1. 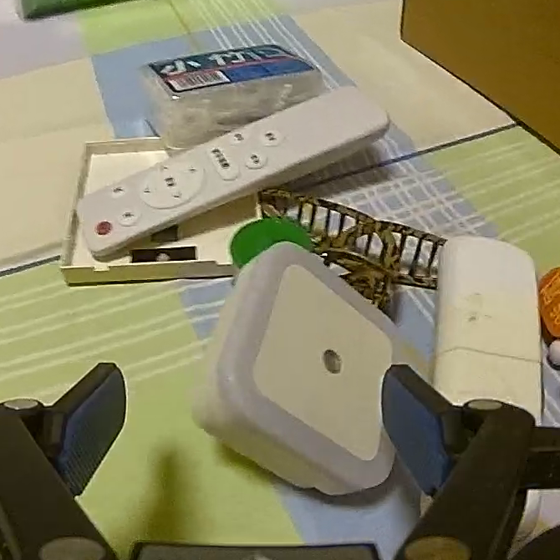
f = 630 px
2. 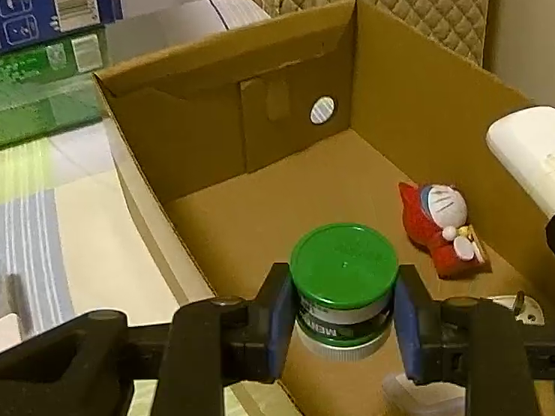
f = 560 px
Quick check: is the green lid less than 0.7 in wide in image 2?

No.

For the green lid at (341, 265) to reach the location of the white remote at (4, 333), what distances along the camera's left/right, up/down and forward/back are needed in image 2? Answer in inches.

8.0 to the left, 3.2 down, 5.1 forward

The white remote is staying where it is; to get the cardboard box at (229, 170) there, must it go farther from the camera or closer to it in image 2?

closer

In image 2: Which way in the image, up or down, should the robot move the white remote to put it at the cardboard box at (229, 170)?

up

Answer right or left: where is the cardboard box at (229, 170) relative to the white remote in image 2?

right

